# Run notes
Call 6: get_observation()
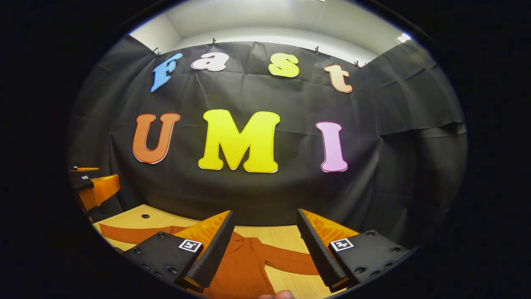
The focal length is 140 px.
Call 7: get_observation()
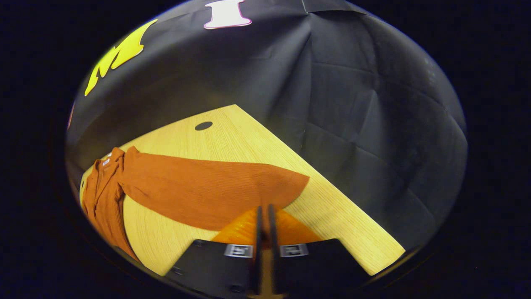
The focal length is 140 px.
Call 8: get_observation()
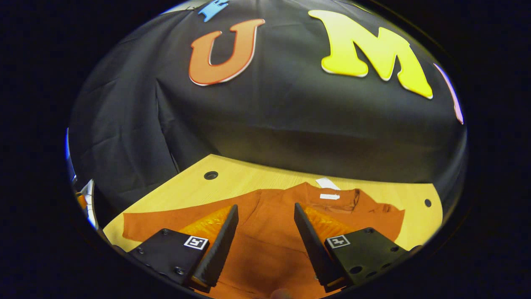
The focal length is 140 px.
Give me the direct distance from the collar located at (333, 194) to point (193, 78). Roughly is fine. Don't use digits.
Sixty-four centimetres.

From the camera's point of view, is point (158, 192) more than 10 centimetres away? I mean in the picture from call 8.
Yep.

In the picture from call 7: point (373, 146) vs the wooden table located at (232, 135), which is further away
Point (373, 146).

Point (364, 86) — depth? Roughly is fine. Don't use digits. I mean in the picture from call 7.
Thirty-seven centimetres.

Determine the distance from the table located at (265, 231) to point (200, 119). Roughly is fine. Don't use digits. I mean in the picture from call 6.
Seventy centimetres.

